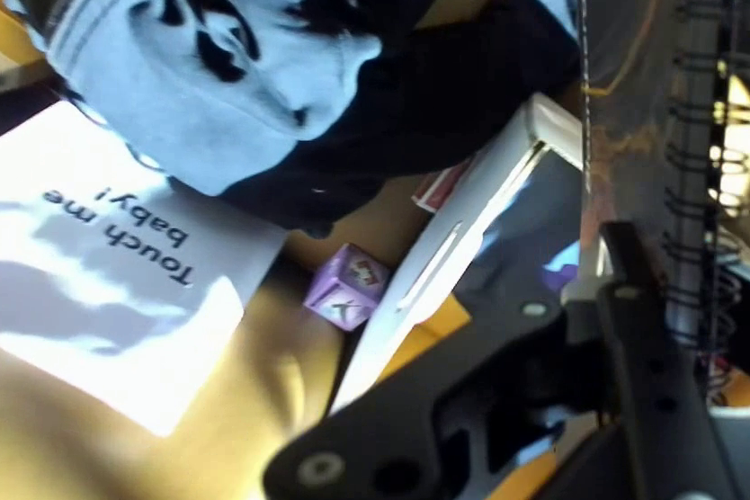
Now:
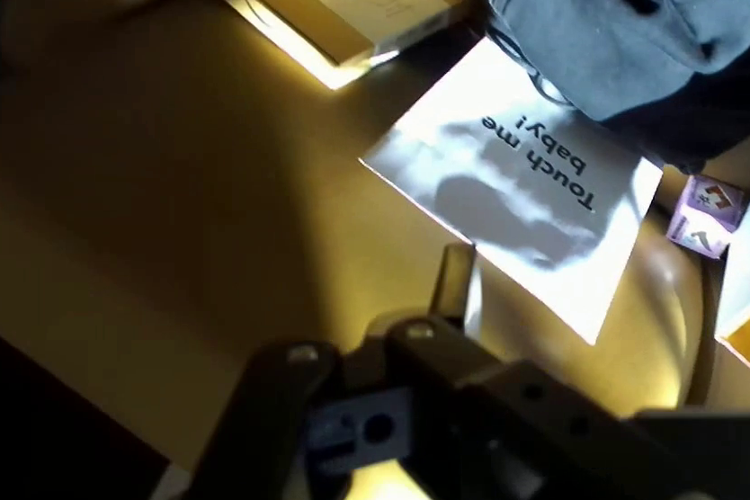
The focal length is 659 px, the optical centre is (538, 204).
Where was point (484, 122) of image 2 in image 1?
[46, 196]
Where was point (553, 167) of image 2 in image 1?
[141, 241]
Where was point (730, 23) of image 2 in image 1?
[318, 92]
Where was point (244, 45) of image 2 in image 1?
out of view
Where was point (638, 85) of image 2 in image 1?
[237, 153]
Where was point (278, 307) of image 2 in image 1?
out of view
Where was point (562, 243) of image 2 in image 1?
[138, 325]
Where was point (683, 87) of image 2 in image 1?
[289, 154]
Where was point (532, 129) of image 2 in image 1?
[118, 201]
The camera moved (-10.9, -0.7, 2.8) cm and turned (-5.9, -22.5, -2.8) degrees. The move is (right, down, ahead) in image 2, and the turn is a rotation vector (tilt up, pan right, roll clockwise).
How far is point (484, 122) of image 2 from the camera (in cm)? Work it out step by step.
Same point in image 1: (46, 196)
Lens distortion: small
Without the rotation = (46, 196) rotated by (5.9, 22.5, 2.8) degrees = (371, 120)
Disparity in x = 371 - 484 = -113 px
Pixels from centre = 371 - 538 = -167 px
Depth = (focal length · move right - pixels from centre · move ahead) / disparity = (659 · (-10.9) - (-167) · 2.8) / (-113) = (-7183.1 - (-467.6)) / (-113) = -6715.5 / (-113) = 59.4 cm
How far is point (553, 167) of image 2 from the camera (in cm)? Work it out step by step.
Same point in image 1: (141, 241)
Lens distortion: small
Without the rotation = (141, 241) rotated by (5.9, 22.5, 2.8) degrees = (439, 161)
Disparity in x = 439 - 553 = -114 px
Pixels from centre = 439 - 538 = -99 px
Depth = (focal length · move right - pixels from centre · move ahead) / disparity = (659 · (-10.9) - (-99) · 2.8) / (-114) = (-7183.1 - (-277.2)) / (-114) = -6905.9 / (-114) = 60.6 cm
